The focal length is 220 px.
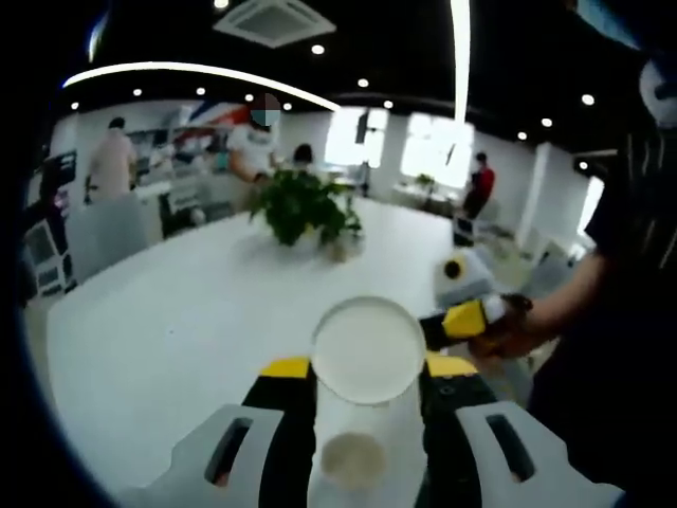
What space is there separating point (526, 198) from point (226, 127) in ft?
23.260

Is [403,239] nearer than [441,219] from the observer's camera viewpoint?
Yes

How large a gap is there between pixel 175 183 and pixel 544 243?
559.8cm

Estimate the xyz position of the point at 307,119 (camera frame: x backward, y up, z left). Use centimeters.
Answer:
(-522.6, 391.5, 150.8)

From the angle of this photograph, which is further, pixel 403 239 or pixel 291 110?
pixel 291 110

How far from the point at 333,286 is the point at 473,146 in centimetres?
507.9

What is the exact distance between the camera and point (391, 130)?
469.8cm

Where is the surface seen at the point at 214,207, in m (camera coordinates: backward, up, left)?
(-1.769, 0.500, 1.404)

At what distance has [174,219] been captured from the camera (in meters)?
1.933

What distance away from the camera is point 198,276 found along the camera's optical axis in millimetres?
588

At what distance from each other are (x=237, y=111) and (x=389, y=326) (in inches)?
239.02

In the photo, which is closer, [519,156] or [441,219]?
[441,219]

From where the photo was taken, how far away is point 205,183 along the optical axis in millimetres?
2149

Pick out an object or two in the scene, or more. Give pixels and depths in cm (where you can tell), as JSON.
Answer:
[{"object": "paper cup", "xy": [367, 350], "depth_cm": 9.6}, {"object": "potted plant", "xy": [299, 207], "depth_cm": 68.4}, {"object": "white table", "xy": [169, 318]}]

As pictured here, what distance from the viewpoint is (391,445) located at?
27.5 centimetres

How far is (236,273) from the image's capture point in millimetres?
648

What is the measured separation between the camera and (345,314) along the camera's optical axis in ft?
0.358

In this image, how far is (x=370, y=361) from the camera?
9.3 cm
